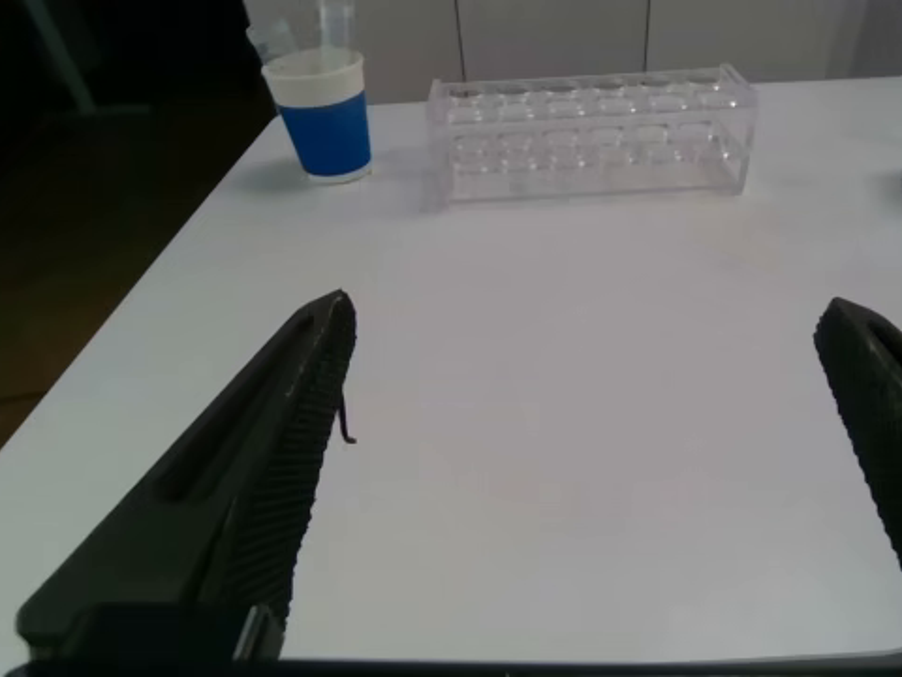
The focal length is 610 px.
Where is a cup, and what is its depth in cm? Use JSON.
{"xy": [316, 76], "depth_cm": 44.9}
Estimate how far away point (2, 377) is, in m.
1.492
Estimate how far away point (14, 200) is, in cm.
223.2
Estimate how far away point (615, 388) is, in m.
0.315
